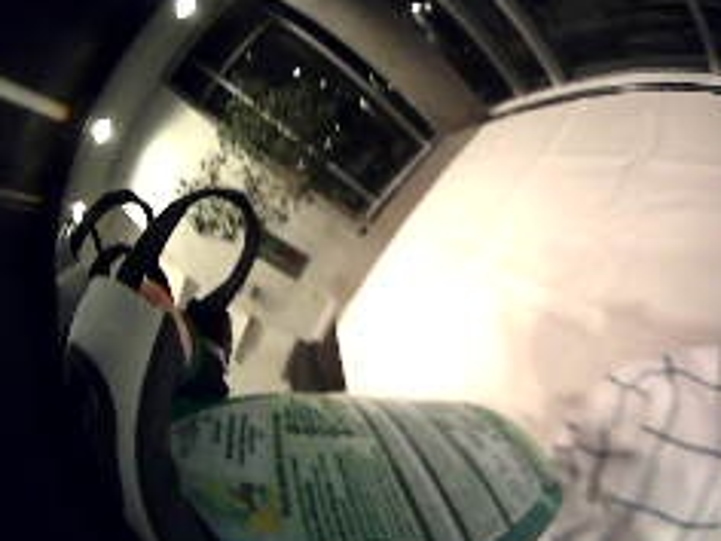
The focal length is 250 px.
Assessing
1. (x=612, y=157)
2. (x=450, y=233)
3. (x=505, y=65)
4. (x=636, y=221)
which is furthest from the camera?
(x=505, y=65)

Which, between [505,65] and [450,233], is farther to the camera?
[505,65]

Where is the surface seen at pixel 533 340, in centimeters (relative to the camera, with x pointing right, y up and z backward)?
(18.3, -8.1, -22.1)

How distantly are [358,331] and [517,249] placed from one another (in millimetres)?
422

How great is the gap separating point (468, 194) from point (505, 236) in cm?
20.4

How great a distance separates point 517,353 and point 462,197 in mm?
394

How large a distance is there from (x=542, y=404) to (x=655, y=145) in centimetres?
39.6

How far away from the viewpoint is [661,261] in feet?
0.368

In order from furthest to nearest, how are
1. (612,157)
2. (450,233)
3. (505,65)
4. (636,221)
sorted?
(505,65), (450,233), (612,157), (636,221)

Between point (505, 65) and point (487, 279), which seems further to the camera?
point (505, 65)

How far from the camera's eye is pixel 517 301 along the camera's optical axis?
0.265 meters

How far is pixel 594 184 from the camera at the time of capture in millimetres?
224

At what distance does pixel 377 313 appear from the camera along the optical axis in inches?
22.49

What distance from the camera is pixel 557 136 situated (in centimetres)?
34.0

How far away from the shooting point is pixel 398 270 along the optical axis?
58.9 centimetres

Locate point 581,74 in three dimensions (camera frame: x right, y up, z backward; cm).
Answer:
(112.6, 118.2, -71.8)

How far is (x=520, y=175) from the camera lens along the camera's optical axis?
1.247 feet

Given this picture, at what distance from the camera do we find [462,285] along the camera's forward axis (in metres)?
0.372

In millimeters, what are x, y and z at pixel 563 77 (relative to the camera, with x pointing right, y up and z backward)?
(1064, 1192, -823)

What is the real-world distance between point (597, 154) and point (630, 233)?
18.1cm

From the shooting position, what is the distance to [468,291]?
35.4 cm

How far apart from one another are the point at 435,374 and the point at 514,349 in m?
0.129
